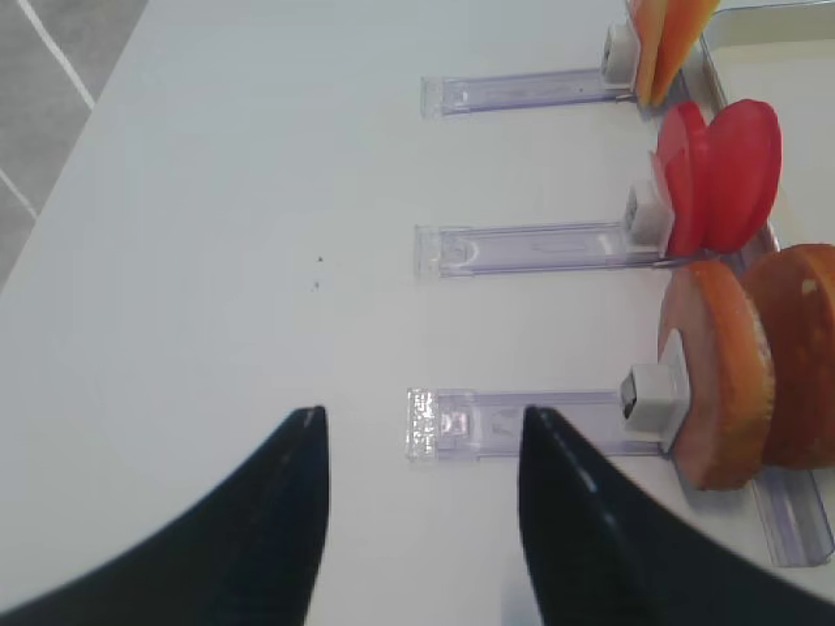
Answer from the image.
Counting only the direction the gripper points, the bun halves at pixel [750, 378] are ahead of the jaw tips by 9.7cm.
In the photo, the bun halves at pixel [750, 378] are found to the right of the gripper.
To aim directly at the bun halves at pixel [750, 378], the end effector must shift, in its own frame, down.
